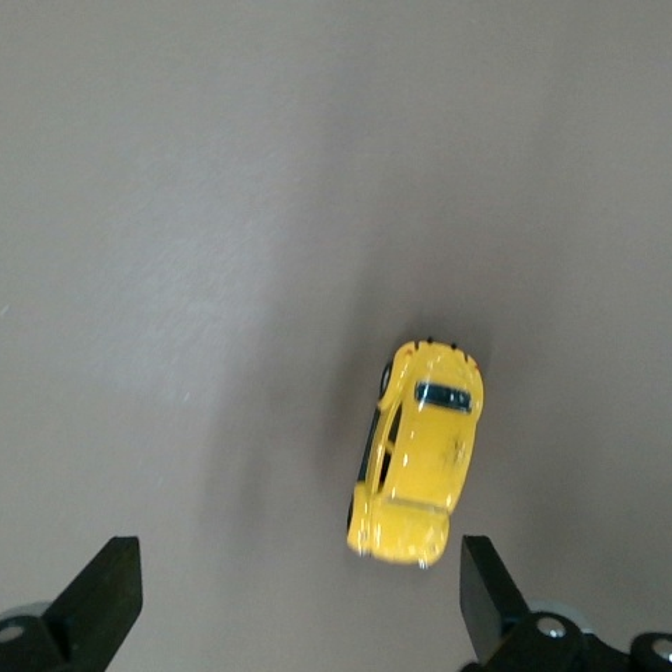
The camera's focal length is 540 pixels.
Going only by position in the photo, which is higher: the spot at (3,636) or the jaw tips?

The jaw tips.

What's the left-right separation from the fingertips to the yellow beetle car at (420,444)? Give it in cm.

Right by 4.6 centimetres.

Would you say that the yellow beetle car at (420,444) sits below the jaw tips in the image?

No.

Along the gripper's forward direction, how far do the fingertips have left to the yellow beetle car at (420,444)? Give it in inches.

2.8 inches.

